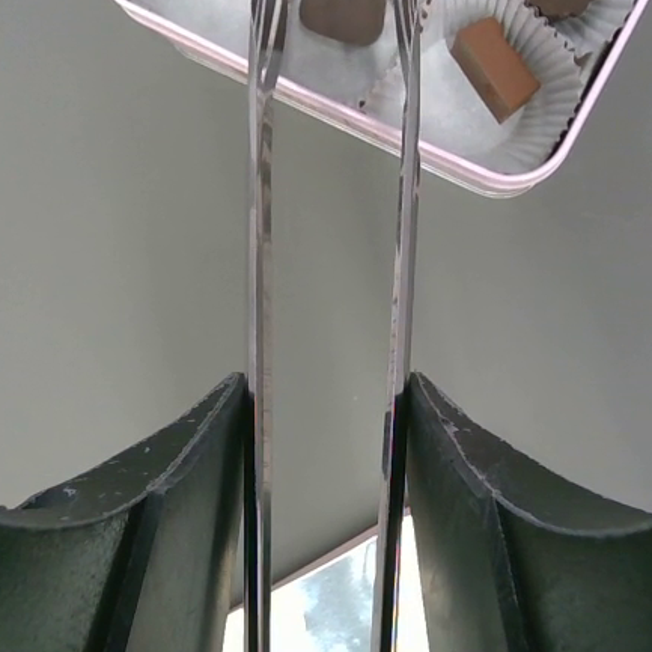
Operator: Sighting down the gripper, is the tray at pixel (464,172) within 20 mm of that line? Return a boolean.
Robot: false
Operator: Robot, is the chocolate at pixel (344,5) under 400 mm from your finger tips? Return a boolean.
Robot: true
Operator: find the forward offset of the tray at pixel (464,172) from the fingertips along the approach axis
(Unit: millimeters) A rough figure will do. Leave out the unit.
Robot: 84
